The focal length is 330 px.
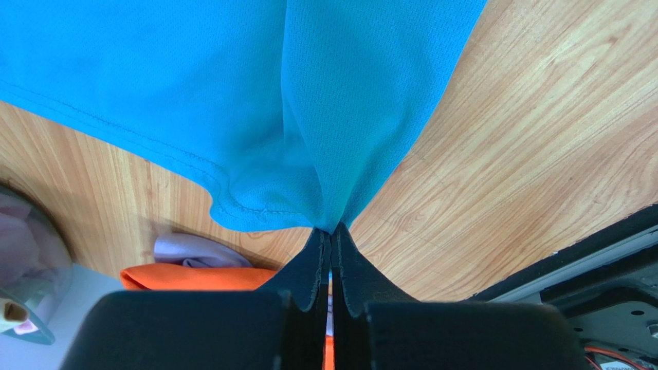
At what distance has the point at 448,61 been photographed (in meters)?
0.118

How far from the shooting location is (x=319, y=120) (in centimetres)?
13.0

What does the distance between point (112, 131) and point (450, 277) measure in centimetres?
24.2

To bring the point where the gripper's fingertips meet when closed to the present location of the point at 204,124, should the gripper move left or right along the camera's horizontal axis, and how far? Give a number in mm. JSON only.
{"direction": "left", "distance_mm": 69}

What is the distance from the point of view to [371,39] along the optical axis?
0.390ft

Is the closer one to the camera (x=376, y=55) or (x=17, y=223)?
(x=376, y=55)

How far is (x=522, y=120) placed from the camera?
141mm

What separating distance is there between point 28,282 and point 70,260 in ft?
0.222

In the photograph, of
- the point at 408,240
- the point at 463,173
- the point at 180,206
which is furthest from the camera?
the point at 180,206

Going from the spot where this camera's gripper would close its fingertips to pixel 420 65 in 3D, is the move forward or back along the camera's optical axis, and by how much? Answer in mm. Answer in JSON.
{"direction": "back", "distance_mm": 28}

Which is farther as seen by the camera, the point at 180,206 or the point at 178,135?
the point at 180,206

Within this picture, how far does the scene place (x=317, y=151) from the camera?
133mm

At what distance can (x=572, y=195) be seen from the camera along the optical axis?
0.533ft

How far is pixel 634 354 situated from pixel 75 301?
0.555m

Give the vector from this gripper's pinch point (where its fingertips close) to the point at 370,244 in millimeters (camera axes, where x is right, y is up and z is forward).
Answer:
(27, -20, 82)

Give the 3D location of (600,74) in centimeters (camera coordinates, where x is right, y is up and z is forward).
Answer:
(9.8, 4.2, 12.1)

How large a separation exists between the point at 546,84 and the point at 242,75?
5.01 inches

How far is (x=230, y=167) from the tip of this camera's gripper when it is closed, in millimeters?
84

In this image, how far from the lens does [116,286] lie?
1.364 feet

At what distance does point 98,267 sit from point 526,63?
1.508 ft

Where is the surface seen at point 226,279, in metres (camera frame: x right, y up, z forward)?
(-0.084, -0.071, 0.260)

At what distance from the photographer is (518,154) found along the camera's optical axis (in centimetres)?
15.3

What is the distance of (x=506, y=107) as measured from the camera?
0.138 metres

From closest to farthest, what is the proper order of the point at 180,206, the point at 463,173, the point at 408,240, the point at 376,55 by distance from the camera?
the point at 376,55 → the point at 463,173 → the point at 408,240 → the point at 180,206

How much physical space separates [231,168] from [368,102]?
0.104 meters

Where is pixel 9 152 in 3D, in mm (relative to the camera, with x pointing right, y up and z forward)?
(-245, 27, 250)

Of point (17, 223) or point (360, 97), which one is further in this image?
point (17, 223)
